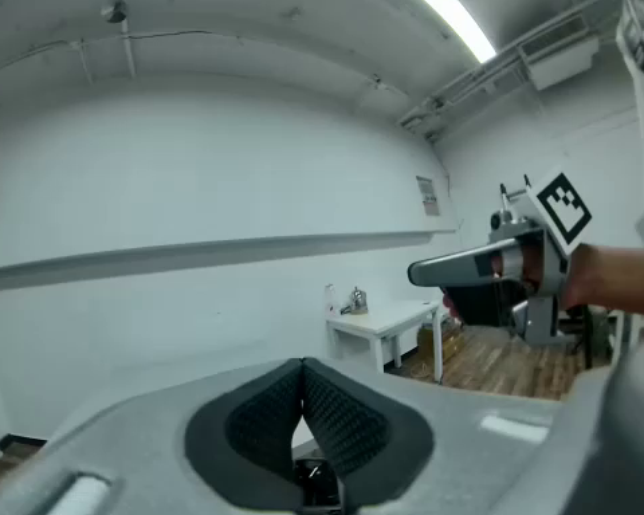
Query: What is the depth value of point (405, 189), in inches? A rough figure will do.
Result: About 92 inches.
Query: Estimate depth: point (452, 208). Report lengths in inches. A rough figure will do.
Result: About 116 inches.
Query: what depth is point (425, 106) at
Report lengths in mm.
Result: About 2159 millimetres.
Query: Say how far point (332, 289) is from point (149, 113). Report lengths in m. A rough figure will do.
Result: About 2.10 metres.
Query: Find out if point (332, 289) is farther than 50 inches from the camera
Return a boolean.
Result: True
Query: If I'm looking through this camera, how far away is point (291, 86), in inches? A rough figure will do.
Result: About 69 inches.
